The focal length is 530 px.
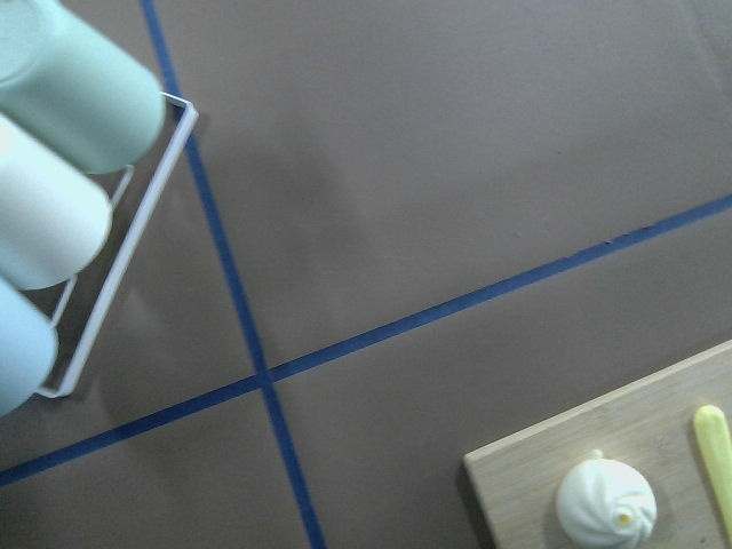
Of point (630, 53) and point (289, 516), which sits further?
point (630, 53)

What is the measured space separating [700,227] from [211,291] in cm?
36.5

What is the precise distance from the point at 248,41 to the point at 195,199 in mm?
132

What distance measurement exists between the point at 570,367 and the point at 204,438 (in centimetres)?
26.3

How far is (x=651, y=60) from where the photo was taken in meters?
0.415

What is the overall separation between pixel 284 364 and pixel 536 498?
0.192m

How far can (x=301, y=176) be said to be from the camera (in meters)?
0.399

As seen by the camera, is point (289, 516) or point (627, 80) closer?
point (289, 516)

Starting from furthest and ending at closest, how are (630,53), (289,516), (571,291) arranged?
(630,53)
(571,291)
(289,516)

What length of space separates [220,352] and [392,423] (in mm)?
132

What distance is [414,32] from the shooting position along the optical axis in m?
0.417

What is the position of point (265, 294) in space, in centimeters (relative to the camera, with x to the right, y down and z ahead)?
(-7.3, 1.2, 38.6)

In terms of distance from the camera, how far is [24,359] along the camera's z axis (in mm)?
279

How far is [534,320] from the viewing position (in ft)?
1.261

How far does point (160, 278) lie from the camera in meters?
0.388

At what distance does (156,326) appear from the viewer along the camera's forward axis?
0.382m

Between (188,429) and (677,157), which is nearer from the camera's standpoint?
(188,429)

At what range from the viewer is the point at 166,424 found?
0.372m

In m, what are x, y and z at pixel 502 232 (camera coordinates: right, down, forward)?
(0.101, -0.033, 0.394)

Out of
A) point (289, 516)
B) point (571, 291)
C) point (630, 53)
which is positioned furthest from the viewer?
point (630, 53)

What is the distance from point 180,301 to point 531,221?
264 mm

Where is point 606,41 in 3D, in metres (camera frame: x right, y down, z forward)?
(0.189, -0.186, 0.417)

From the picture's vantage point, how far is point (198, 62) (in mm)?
412
